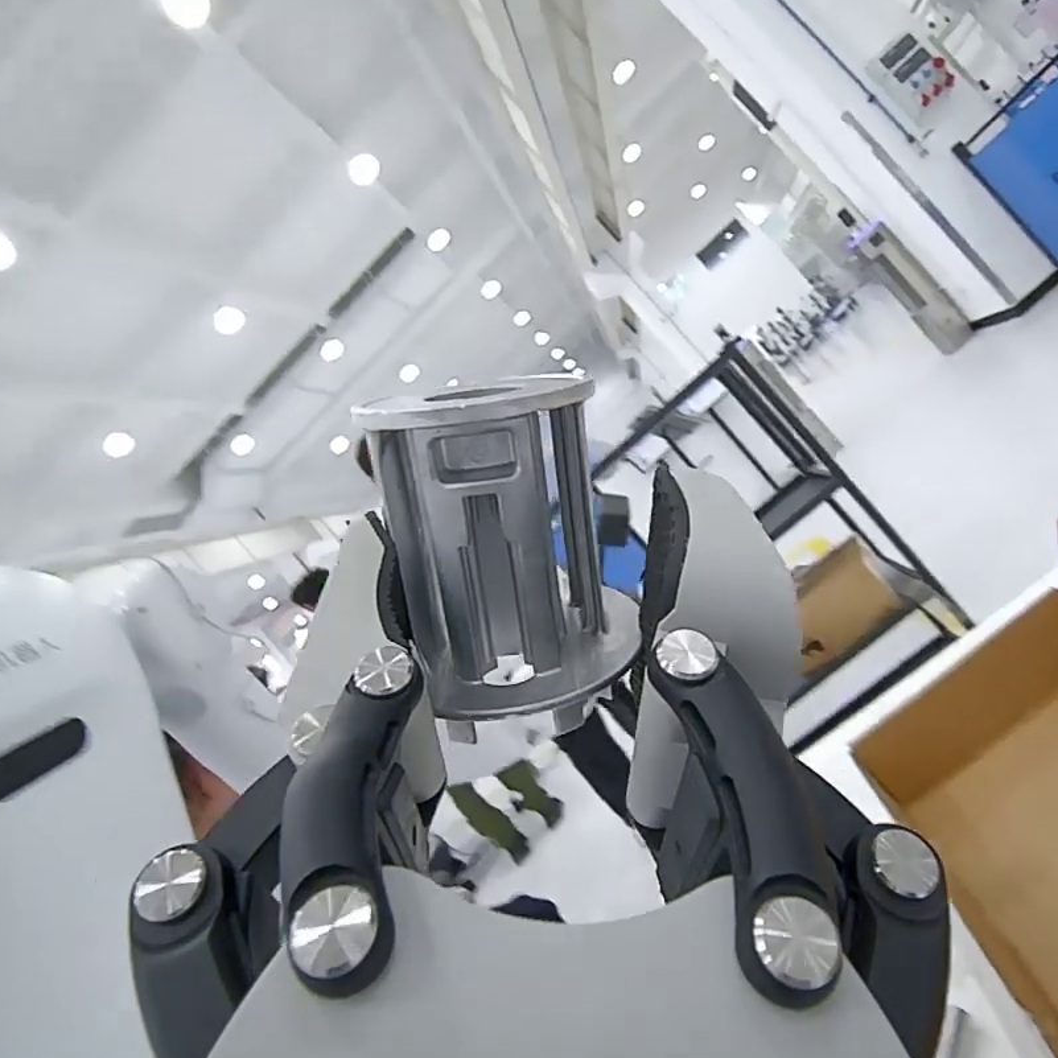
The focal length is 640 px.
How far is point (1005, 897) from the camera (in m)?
0.377
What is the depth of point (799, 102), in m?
3.502
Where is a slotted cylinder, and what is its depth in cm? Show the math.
Position in the image: (488, 540)
Opposite edges: (400, 568), (598, 533)
Apparent size = sqrt((598 - 400)^2 + (568 - 533)^2) = 201 px
Physical size: about 3.5 cm
Distance from the camera = focal length * physical size / apparent size = 640 * 3.5 / 201 = 11.1 cm
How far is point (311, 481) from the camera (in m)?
5.653
